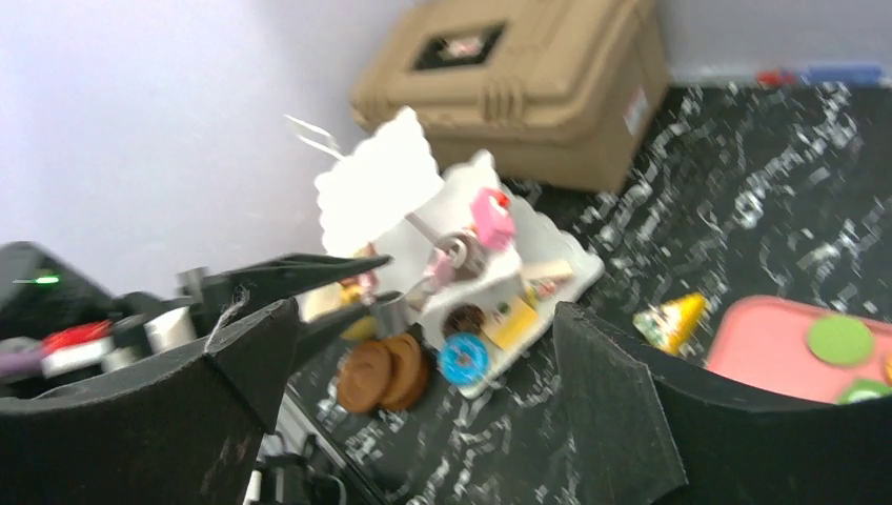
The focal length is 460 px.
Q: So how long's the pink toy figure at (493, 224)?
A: It comes to about 7.2cm.
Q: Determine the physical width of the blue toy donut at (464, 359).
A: About 6.2cm, judging by the image.
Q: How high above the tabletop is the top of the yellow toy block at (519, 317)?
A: Its top is 3.8cm up.
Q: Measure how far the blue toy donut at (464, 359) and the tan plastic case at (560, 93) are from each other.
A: That's roughly 33.6cm.
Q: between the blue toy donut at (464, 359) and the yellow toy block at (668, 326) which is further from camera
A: That's the blue toy donut.
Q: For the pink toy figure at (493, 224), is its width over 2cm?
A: yes
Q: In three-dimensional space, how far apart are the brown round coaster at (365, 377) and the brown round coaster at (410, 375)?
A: approx 8.2cm
